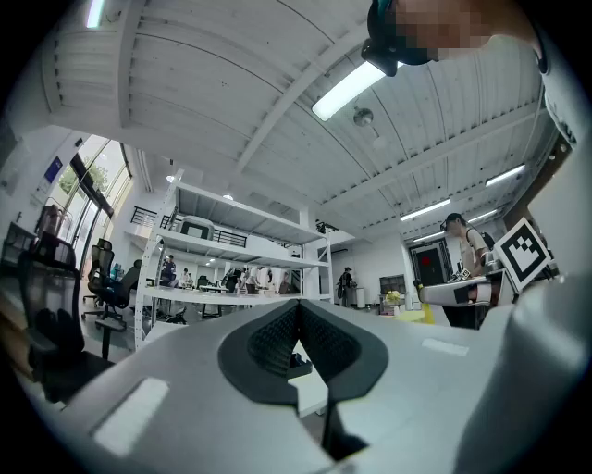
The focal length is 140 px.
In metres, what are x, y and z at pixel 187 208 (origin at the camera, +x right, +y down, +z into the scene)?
(-1.152, -0.283, 1.223)

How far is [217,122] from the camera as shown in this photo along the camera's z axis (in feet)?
4.10

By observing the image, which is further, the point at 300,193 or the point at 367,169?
the point at 300,193

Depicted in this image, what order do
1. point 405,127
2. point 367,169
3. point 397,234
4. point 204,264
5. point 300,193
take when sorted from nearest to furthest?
point 405,127
point 367,169
point 300,193
point 397,234
point 204,264

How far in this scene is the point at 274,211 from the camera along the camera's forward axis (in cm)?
448.3

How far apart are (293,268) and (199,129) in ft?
7.68

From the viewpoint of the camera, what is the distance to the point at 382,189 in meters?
2.47

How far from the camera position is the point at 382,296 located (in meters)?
4.03

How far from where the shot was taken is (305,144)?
1.66 m

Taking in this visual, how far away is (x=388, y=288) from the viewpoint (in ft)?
13.40

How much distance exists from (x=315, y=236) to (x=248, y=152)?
142.8 cm

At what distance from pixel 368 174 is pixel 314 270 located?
1.87 metres

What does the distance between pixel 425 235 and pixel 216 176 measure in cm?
656.1

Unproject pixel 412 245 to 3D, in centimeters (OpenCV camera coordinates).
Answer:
(480.5, 41.9, 491.0)

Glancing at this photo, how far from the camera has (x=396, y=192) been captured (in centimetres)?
251.2

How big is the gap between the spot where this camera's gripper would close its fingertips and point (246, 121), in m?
1.92

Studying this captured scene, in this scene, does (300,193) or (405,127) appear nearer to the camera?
(405,127)

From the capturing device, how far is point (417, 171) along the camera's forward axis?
1.93 metres

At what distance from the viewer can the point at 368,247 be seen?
478.6 cm

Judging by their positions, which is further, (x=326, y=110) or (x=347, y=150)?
(x=347, y=150)

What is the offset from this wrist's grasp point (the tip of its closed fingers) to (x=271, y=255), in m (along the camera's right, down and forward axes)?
(-0.256, 0.137, 1.189)

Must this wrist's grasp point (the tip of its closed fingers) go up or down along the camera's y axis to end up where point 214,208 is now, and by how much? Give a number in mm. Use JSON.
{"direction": "up", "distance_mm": 324}

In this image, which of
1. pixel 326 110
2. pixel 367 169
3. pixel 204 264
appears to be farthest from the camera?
pixel 204 264

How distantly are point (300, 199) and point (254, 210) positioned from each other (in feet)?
4.75

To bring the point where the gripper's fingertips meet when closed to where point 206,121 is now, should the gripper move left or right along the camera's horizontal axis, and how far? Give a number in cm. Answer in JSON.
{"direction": "left", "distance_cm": 109.1}

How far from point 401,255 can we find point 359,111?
4694 millimetres

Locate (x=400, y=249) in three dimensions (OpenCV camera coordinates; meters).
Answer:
(3.557, 0.471, 4.169)
